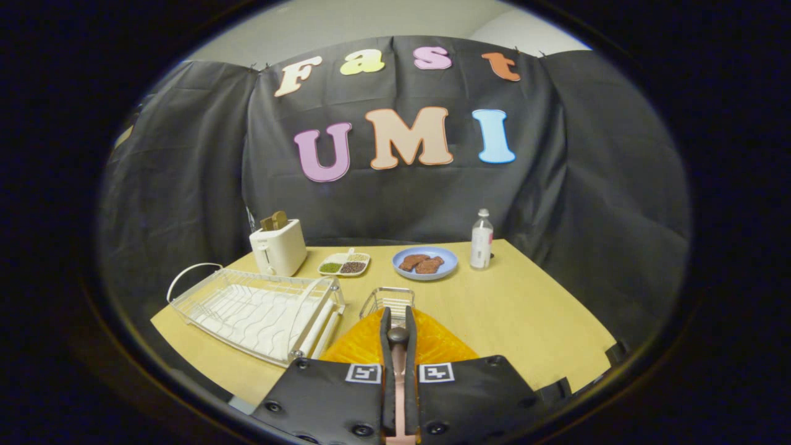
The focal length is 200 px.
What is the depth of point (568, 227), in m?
0.72
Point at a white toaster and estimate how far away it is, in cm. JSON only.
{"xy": [279, 245], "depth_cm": 54.0}
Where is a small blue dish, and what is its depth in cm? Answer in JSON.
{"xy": [429, 251], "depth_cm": 70.0}
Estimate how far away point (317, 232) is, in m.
0.97
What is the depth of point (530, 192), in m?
0.76
